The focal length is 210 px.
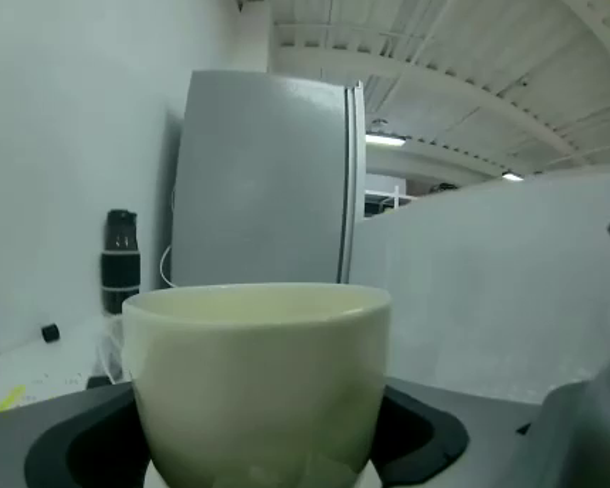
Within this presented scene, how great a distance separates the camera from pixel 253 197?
1.874 feet

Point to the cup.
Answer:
(256,390)

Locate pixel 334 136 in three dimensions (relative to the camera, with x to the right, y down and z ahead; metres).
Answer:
(0.093, -0.320, 0.628)

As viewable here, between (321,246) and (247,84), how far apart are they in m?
0.537

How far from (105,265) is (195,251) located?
23.2cm

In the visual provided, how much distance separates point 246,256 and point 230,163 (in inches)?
10.26

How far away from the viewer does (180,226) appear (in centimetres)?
52.4

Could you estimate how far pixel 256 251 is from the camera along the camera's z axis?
572 millimetres

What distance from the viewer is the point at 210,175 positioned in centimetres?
54.4

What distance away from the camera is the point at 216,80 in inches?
21.45

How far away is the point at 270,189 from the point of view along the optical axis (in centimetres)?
58.2

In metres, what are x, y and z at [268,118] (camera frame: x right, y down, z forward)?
(-0.093, -0.367, 0.582)

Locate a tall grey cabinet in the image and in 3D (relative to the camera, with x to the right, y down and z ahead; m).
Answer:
(265, 178), at (-0.103, -0.184, 0.580)

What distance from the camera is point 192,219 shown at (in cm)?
53.2

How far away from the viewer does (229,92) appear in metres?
0.555

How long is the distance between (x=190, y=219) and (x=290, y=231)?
27.6 cm
